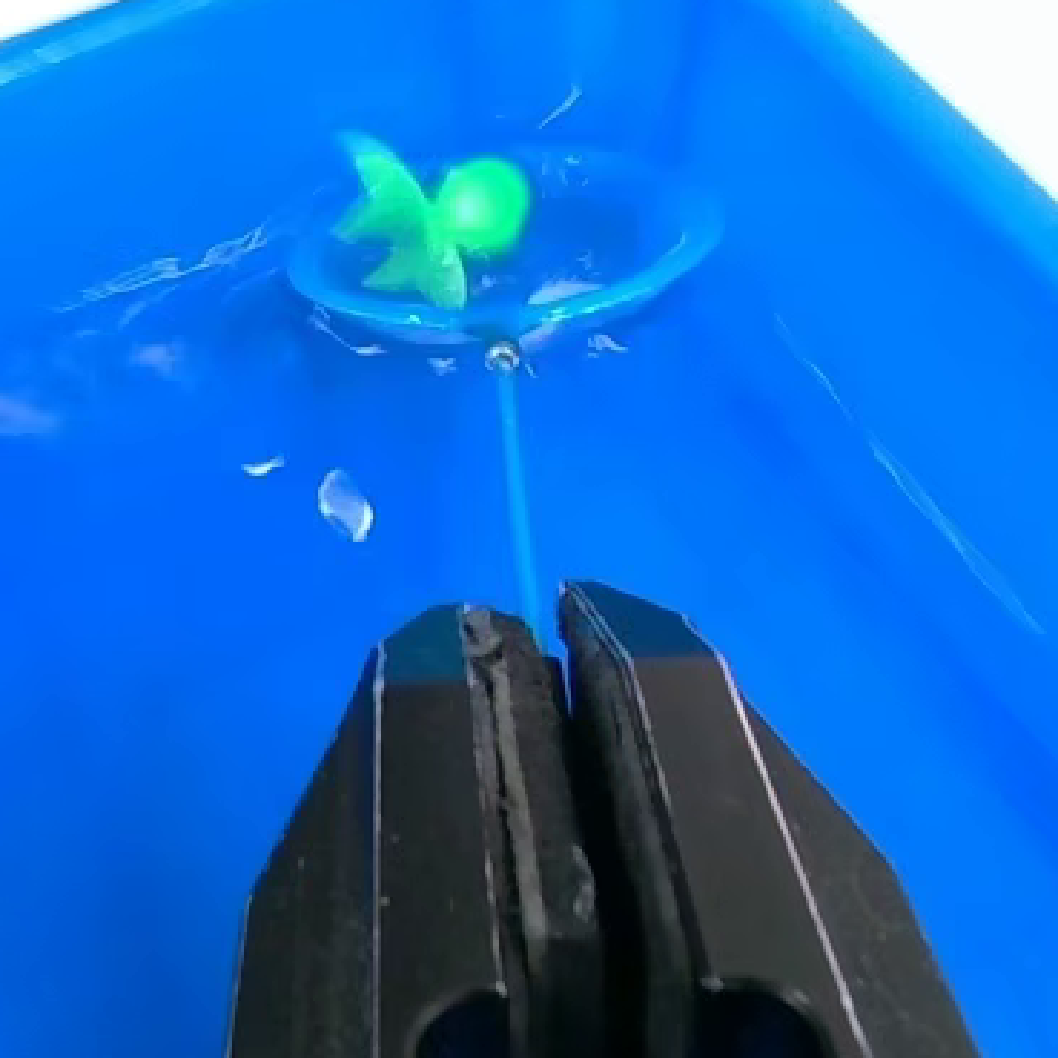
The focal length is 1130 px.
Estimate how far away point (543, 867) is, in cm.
6.2
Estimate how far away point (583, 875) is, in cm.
6.2
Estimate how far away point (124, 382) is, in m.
0.202
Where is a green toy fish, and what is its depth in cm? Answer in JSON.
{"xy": [480, 207], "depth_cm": 19.2}
